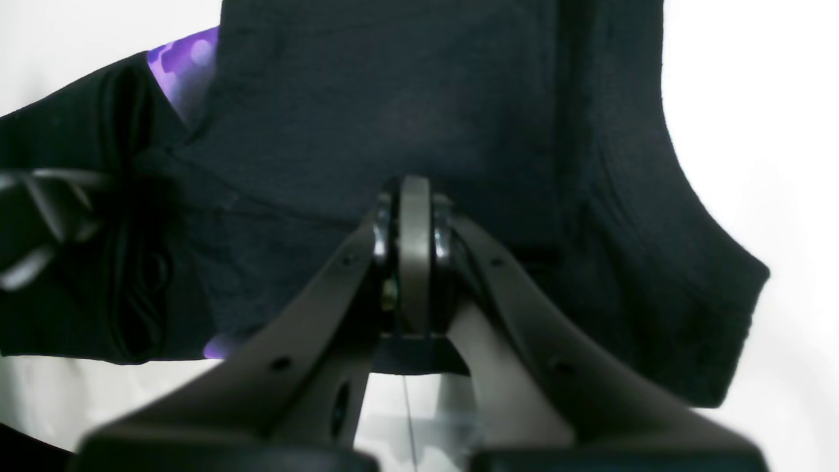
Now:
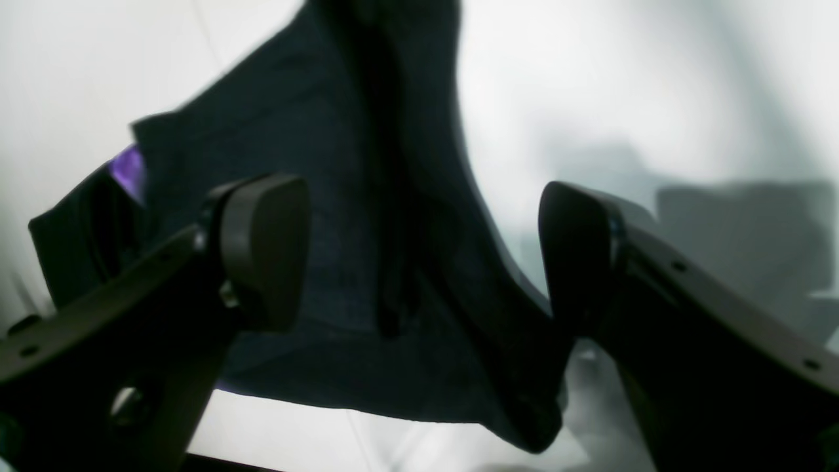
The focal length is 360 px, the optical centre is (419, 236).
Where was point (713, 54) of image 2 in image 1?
out of view
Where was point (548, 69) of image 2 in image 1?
[719, 33]
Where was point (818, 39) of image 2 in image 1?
out of view
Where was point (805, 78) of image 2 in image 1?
out of view
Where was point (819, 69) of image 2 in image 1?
out of view
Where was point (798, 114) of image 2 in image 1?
out of view
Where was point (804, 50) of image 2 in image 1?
out of view
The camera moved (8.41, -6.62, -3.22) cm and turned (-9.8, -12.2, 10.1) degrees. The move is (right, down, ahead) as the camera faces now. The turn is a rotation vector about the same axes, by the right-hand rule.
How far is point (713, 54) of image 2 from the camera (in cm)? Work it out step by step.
Match in image 1: out of view, so can't triangulate
Depth by eye ≈ 11.2 cm
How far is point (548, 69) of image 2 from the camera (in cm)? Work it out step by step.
Match in image 1: (719, 33)
Lens distortion: small
With the camera's turn undone = (719, 33) rotated by (9.8, 12.2, -10.1) degrees = (881, -213)
Shift in x = 881 - 548 = 333 px
Pixels from centre = 881 - 419 = 462 px
Depth = (focal length × move right - pixels from centre × move ahead) / shift = (360 × 8.41 - 462 × (-3.22)) / 333 = (3027.6 - (-1487.64)) / 333 = 4515.24 / 333 = 13.6 cm
